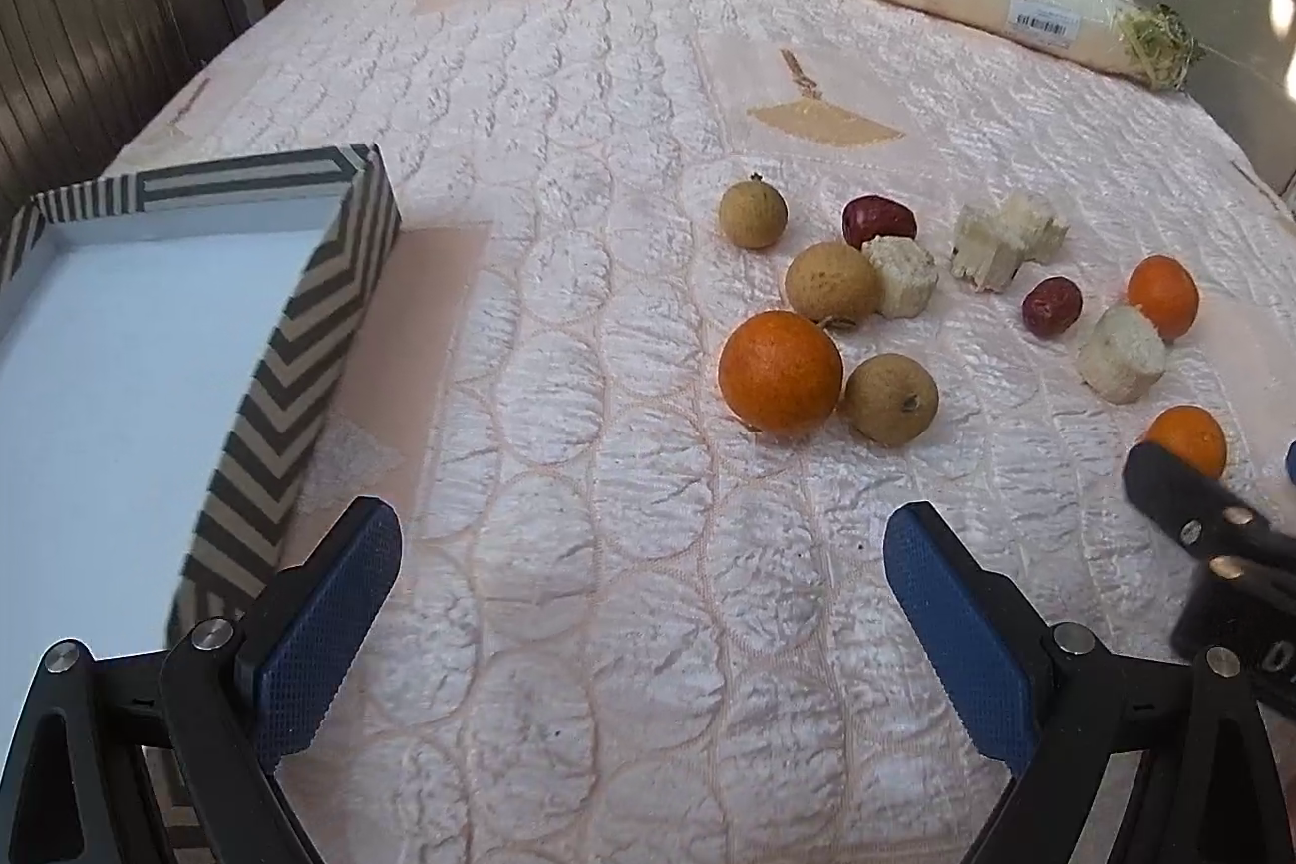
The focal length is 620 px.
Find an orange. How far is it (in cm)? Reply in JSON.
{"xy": [780, 372], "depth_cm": 14.3}
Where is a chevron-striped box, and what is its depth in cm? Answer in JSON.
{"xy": [160, 282], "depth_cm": 19.6}
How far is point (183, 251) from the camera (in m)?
0.21
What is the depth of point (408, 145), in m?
0.25
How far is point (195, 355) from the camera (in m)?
0.17
